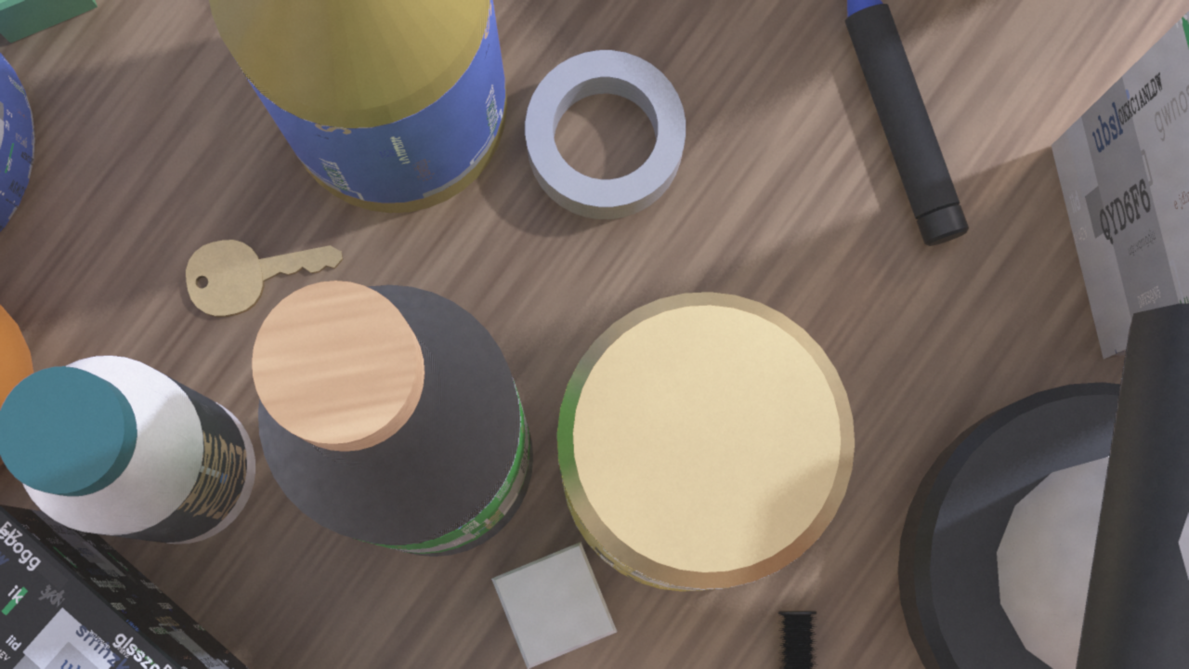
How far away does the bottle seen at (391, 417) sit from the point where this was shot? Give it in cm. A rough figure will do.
Approximately 34 cm

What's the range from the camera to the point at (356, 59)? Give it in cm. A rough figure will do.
Approximately 45 cm

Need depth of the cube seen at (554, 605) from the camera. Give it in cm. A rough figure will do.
Approximately 54 cm

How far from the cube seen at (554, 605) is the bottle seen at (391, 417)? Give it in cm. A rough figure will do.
Approximately 21 cm

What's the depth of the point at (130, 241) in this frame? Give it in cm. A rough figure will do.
Approximately 58 cm

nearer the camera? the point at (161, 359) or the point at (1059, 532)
The point at (1059, 532)

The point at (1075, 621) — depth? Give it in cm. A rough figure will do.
Approximately 46 cm

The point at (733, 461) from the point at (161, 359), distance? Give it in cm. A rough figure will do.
Approximately 20 cm

